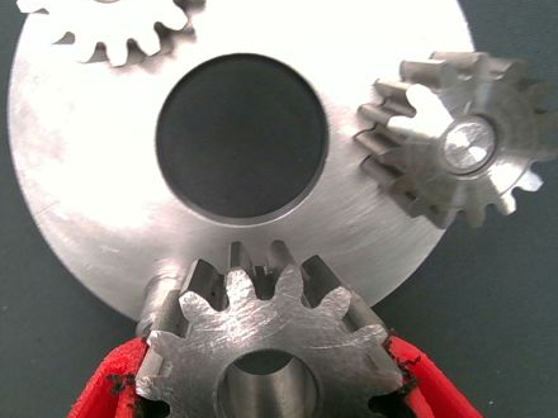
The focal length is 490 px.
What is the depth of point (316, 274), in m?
0.086
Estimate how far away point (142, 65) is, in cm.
13.4
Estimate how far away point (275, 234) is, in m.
0.152
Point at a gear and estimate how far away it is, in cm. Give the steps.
Pixel: (454, 143)
Edges: (457, 53), (457, 213)
Span in pixels = 213 − 53 = 160 px
True span ≈ 3.7 cm
Depth = focal length × true span / span in pixels = 490 × 3.7 / 160 = 11.3 cm
